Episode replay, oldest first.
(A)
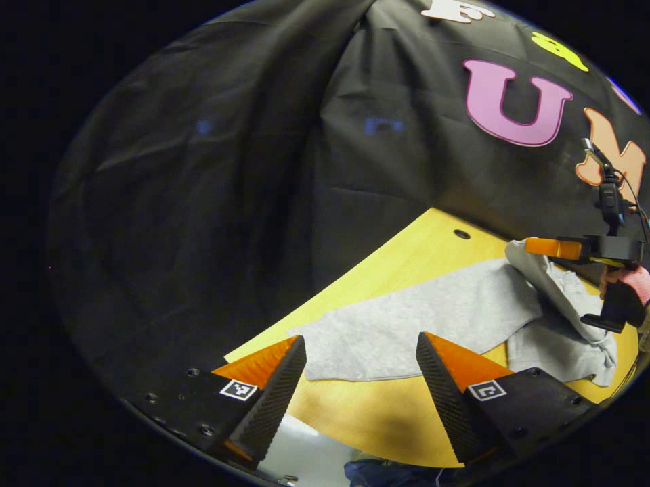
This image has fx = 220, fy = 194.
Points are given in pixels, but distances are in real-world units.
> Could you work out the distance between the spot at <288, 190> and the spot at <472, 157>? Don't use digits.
Five hundred forty-six millimetres.
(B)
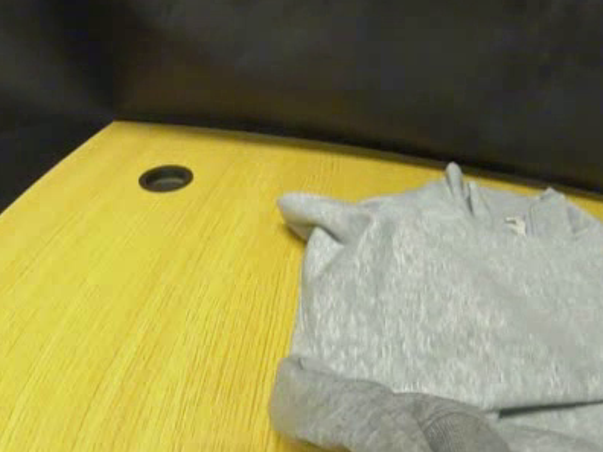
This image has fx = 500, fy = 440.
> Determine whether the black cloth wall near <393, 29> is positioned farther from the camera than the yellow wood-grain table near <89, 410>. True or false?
True.
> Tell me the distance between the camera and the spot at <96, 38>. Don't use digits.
Four hundred eighty-seven millimetres.
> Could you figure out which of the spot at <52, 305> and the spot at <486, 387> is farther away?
The spot at <52, 305>.
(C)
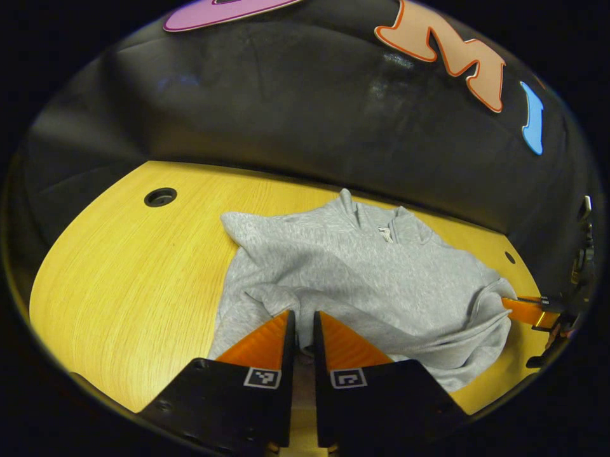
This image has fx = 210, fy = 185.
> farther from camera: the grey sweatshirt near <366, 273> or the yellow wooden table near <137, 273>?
The grey sweatshirt.
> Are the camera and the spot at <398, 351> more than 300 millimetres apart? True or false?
False.
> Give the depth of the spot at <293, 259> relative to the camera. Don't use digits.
Two hundred one millimetres.
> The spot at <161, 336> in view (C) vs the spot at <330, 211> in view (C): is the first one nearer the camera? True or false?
True.
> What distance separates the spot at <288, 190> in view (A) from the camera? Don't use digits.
Five hundred eighty-eight millimetres.
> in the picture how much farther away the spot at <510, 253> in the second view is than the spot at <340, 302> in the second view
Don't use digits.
Eighty-four millimetres.
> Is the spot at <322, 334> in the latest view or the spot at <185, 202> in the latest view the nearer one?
The spot at <322, 334> in the latest view.
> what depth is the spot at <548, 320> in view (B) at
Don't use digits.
Two hundred ninety-two millimetres.
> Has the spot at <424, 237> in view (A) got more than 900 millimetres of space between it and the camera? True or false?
False.
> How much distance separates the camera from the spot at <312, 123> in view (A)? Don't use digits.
Five hundred twenty-four millimetres.
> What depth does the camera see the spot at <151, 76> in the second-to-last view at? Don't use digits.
Five hundred sixteen millimetres.
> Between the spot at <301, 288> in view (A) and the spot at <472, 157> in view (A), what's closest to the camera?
The spot at <472, 157> in view (A).
